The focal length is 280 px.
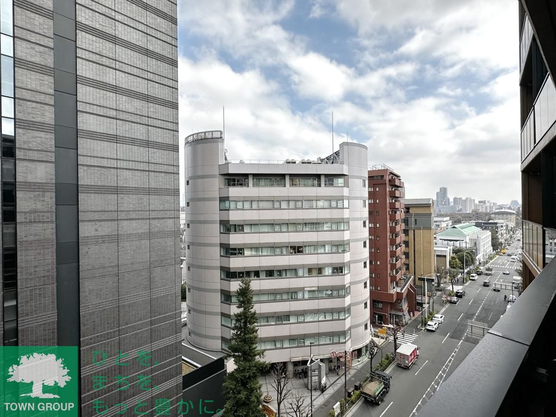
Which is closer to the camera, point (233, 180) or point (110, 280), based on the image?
point (110, 280)

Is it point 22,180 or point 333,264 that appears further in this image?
point 333,264

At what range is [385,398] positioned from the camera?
18250 mm

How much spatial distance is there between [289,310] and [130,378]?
39.5 ft

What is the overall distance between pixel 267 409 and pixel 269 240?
10223 millimetres

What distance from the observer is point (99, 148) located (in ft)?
31.2

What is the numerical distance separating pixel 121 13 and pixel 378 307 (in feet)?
100

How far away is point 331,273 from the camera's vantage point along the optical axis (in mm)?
21156

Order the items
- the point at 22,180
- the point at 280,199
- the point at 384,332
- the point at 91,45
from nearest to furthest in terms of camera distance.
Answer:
the point at 22,180
the point at 91,45
the point at 280,199
the point at 384,332

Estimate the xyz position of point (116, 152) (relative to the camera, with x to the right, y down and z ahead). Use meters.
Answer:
(-5.74, -2.00, 9.91)

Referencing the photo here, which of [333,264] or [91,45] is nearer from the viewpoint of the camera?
[91,45]

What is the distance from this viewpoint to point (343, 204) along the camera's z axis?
71.3 feet

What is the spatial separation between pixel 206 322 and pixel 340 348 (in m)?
10.2

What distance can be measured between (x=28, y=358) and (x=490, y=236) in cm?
8908

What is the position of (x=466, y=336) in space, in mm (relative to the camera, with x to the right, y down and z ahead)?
(18133, 12304, 26844)

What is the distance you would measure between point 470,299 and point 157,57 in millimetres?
45218

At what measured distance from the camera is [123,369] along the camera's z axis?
977cm

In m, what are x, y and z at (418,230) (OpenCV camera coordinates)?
(19.20, 3.08, 38.28)

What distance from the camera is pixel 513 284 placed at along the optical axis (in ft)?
133

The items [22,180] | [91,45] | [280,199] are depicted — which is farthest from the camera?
[280,199]

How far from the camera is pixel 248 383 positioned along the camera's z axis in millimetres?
12969

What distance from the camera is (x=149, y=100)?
35.5ft

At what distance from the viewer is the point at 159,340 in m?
10.8
